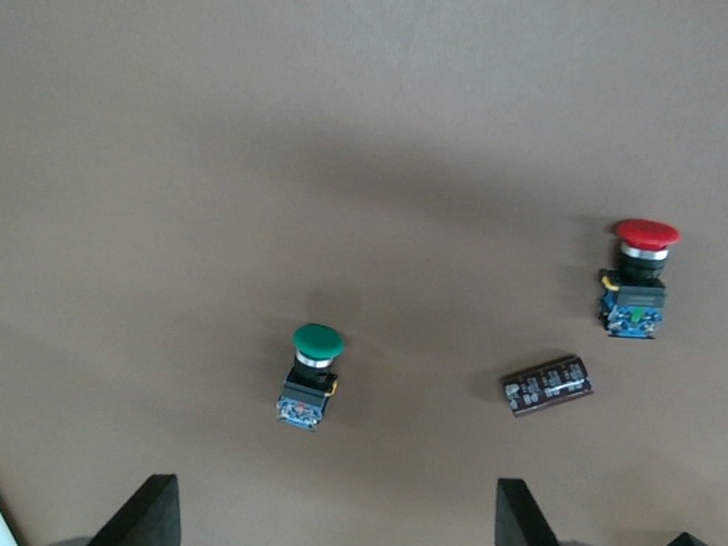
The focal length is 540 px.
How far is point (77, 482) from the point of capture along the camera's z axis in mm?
505

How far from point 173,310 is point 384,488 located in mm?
236

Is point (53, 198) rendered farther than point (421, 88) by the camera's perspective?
Yes

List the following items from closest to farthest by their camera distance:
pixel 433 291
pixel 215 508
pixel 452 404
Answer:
pixel 433 291
pixel 452 404
pixel 215 508

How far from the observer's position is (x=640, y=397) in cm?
41.3

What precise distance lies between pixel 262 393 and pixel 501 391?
196 mm

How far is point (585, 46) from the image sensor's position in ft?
1.110

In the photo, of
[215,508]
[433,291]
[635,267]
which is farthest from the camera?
[215,508]

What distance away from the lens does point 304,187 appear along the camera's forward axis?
388 mm

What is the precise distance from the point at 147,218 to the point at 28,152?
0.096 meters

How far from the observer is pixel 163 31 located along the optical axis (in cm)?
36.4

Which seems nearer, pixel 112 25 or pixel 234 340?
pixel 112 25

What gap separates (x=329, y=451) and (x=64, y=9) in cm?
38.1

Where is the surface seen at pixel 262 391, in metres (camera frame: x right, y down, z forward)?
(-0.084, 0.099, 0.449)

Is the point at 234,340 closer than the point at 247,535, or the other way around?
the point at 234,340

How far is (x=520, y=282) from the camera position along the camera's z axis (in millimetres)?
394

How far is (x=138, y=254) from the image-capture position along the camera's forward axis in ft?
1.377

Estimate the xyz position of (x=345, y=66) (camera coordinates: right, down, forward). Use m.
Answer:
(-0.012, -0.135, 0.359)

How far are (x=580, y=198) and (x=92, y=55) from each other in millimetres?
347

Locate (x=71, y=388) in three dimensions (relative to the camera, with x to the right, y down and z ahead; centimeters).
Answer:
(-25.4, 10.1, 47.0)

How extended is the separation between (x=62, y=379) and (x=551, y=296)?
413mm

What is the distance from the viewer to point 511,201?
0.375 m

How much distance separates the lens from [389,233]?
393 mm
